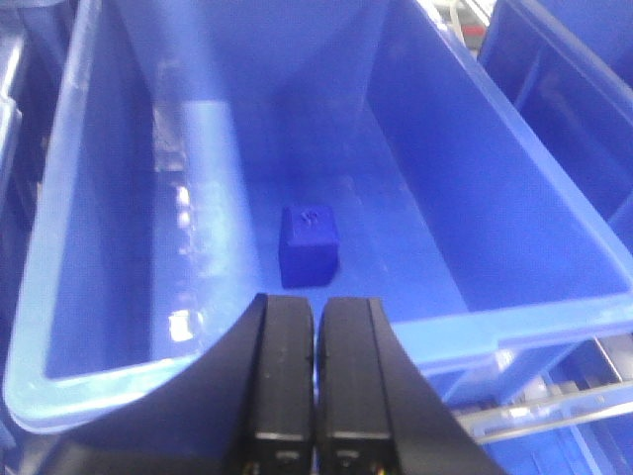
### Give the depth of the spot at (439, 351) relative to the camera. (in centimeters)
24.8 cm

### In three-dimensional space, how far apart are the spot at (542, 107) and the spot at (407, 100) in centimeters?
14.1 cm

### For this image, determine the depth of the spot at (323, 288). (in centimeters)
45.5 cm

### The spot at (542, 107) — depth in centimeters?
52.6 cm

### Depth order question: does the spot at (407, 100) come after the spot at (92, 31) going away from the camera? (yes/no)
yes

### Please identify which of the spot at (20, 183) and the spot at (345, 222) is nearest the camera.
the spot at (20, 183)

